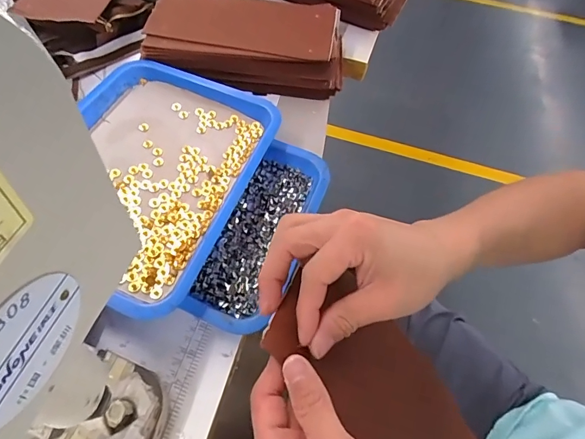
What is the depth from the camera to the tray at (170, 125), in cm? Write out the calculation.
Edge pixels: (149, 60), (149, 319)
Real size parallel to the image plane: about 28.2 cm
Apparent size = 319 - 60 = 259 px
Focal length: about 410 px
Depth = focal length * real size / apparent size = 410 * 28.2 / 259 = 44.6 cm
